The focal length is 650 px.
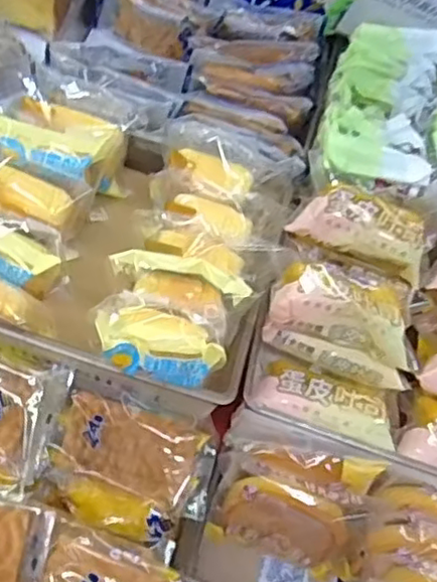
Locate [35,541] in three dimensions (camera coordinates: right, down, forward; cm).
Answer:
(-15.1, 20.6, 52.2)

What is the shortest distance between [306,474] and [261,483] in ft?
0.131

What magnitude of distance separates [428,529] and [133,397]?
0.274 meters

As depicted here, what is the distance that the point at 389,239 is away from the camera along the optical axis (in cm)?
62.9

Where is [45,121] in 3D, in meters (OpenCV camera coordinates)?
(-0.169, -0.165, 0.614)

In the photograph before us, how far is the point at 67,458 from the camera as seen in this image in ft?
1.871

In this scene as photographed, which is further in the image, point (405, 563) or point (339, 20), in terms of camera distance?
point (339, 20)

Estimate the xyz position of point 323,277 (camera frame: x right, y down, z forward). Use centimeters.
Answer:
(8.8, -1.2, 58.1)

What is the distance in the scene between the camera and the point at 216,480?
601 mm

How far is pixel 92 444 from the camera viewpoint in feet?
1.901

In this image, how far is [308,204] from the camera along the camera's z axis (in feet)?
2.084

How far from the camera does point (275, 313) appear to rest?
57.6 centimetres

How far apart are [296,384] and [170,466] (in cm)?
13.9

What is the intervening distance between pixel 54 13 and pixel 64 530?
1.893 feet

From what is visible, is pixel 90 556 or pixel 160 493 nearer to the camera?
pixel 90 556

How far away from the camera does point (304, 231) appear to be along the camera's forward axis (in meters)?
0.627

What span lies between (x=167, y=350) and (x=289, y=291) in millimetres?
123

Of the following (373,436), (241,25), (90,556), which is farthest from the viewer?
(241,25)

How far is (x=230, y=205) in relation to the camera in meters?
0.595

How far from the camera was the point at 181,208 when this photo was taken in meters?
0.593

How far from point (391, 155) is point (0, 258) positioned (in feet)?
1.274

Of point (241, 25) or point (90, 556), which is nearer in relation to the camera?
point (90, 556)

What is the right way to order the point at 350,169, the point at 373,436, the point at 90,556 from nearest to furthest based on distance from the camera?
the point at 90,556
the point at 373,436
the point at 350,169
